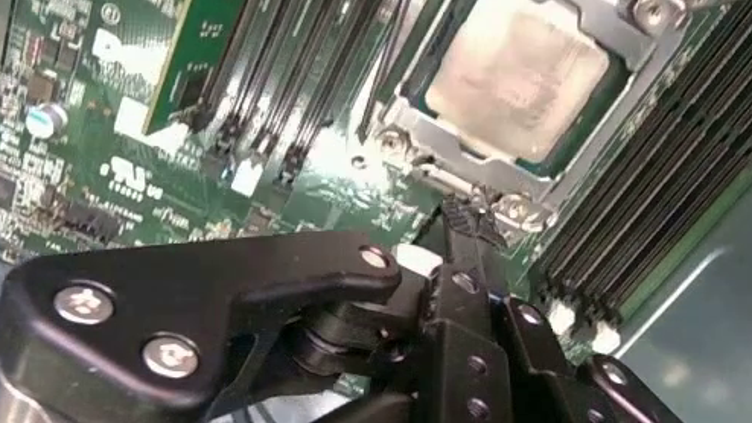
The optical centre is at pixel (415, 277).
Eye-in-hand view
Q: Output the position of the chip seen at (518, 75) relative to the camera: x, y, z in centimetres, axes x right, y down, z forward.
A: 3.0, -5.8, 17.4
